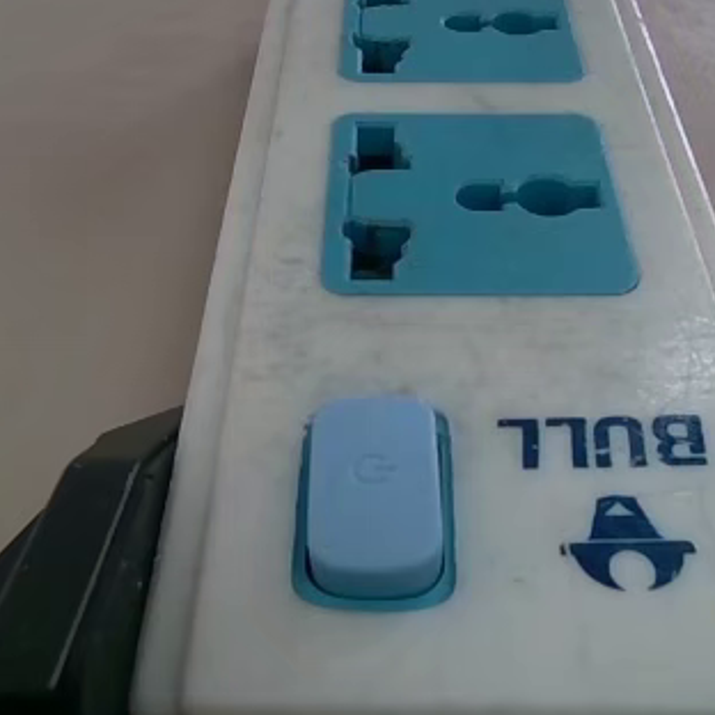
Q: In standard image coordinates, is the x value of the power strip greater than half the image width?
A: yes
Q: In a list sorted by decreasing x-coordinate, would an object exactly at the image centre come after or before the power strip?
A: after
